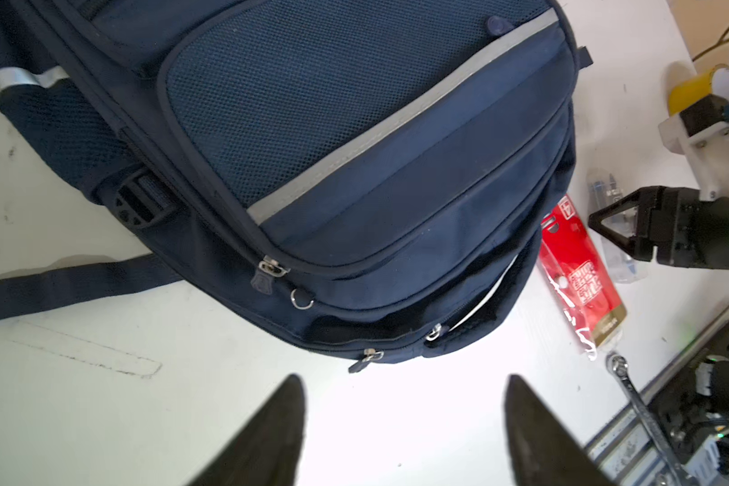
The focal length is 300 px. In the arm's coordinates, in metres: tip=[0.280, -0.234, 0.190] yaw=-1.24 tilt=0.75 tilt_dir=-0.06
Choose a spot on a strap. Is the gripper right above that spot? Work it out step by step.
Strap: at (72, 284)
Where the gripper would land: (352, 339)
Gap right in the image ~ -0.179 m
Gap up in the image ~ 0.034 m
Image right, in the arm's axes = (cos(yaw), sin(yaw)) = (cos(-1.24), sin(-1.24)) = (0.325, -0.946)
Image up, in the arm's axes = (-sin(yaw), cos(yaw)) = (0.946, 0.325)
Move = gap right * image right + gap up * image up = -0.179 * (0.325, -0.946) + 0.034 * (0.946, 0.325) = (-0.026, 0.180) m
Target = tip + move = (0.280, -0.234) + (-0.026, 0.180) = (0.254, -0.054) m
Distance to move = sqrt((-0.026)**2 + 0.180**2) = 0.182 m
Lined up (within 0.02 m)? 0.182 >= 0.02, so no
